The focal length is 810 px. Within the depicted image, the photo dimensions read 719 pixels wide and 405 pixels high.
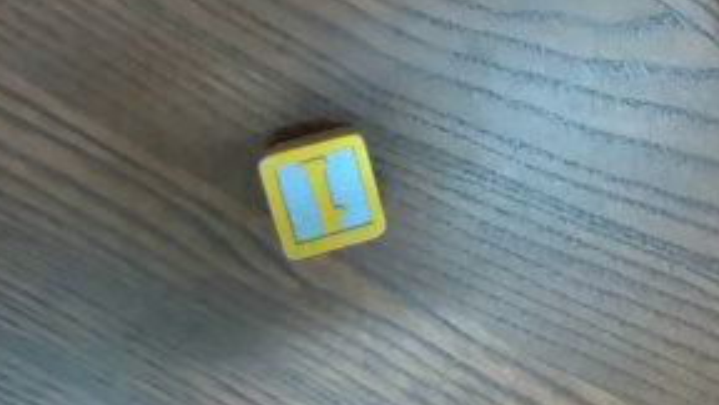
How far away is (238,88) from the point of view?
25.3 centimetres

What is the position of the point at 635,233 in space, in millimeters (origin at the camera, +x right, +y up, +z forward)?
(93, -10, 265)

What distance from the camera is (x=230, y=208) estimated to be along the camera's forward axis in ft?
0.851

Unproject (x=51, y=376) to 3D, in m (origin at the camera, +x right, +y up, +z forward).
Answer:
(-0.096, -0.055, 0.266)

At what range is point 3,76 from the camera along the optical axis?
25.1 cm

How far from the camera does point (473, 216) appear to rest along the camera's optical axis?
262 mm

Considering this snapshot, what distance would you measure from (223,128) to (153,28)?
0.116ft

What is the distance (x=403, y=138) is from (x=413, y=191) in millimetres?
17

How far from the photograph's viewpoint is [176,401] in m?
0.269

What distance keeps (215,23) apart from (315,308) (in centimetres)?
9.4

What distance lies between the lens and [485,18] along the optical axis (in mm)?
252

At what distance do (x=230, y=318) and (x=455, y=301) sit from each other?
0.239 feet

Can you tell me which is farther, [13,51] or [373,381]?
[373,381]

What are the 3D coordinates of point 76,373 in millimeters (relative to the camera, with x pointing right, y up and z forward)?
(-89, -54, 266)

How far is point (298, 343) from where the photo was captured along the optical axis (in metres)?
0.267

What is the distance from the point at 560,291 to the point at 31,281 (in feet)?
0.551

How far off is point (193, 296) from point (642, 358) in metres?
0.153

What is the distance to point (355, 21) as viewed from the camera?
0.251m

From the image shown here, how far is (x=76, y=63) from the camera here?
0.251 meters
